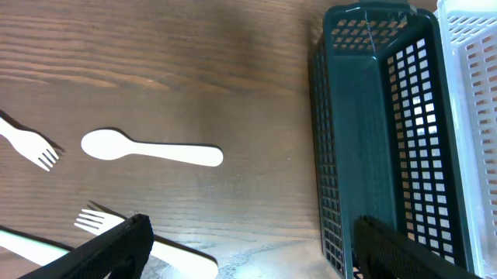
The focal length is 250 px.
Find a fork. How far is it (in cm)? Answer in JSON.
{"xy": [32, 147], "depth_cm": 27.6}
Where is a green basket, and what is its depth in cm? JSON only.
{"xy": [334, 155], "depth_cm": 23.6}
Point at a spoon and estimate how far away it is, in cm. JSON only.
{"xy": [151, 149], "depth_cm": 29.4}
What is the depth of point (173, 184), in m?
0.294
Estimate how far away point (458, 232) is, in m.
0.243
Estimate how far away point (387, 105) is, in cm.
33.3
